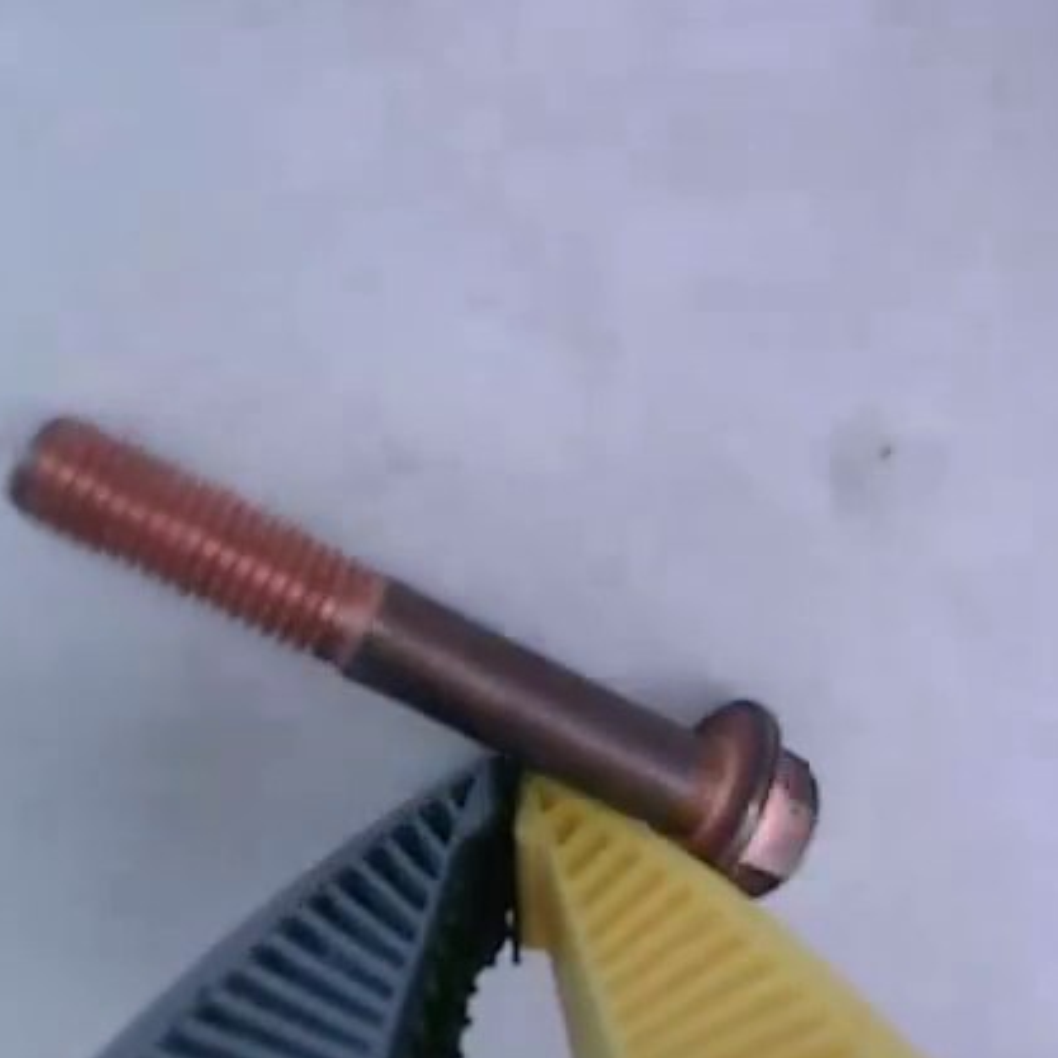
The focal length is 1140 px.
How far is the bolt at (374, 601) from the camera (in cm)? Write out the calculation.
Actual size ≈ 8.7 cm
Endpoints: (41, 426), (809, 829)
Apparent size = √((809 − 41)² + (829 − 426)²) = 867 px
Distance from the camera = focal length × actual size / apparent size = 1140 × 8.7 / 867 = 11.4 cm
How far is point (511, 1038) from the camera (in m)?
0.155
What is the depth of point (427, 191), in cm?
9.5
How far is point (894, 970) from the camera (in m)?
0.164
